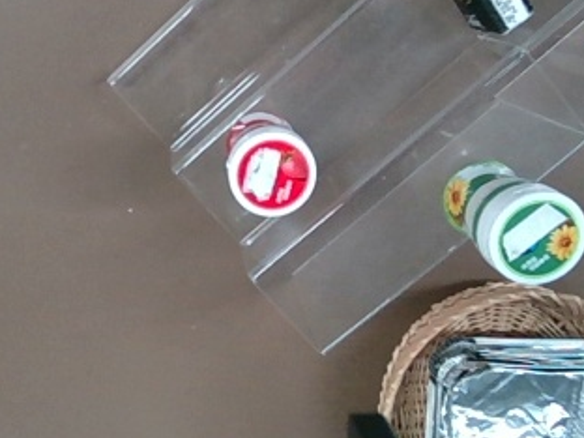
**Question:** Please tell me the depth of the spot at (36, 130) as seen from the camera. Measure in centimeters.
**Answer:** Around 58 centimeters

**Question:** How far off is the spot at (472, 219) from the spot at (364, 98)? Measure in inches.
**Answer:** Around 8 inches

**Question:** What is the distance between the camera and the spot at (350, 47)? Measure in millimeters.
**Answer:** Around 587 millimeters

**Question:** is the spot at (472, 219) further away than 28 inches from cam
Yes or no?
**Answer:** No

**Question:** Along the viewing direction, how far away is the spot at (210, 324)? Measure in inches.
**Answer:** Around 26 inches

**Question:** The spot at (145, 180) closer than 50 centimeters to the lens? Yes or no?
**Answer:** No

